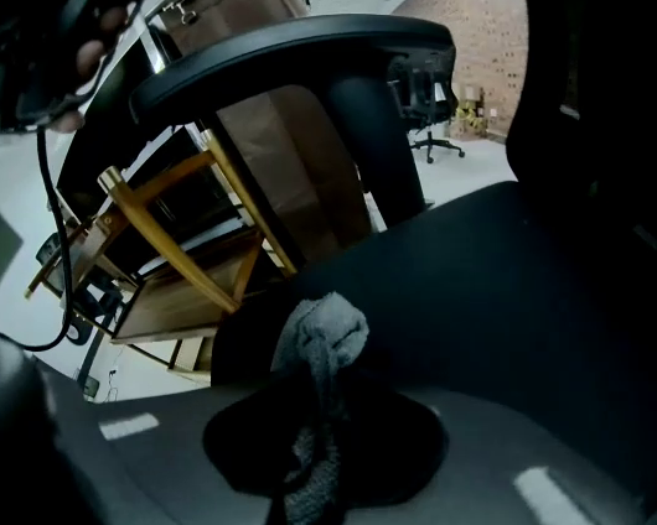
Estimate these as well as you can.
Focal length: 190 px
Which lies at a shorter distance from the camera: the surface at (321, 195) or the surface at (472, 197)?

surface at (472, 197)

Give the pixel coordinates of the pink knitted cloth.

Not in the image

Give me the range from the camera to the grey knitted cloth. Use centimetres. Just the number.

10.4

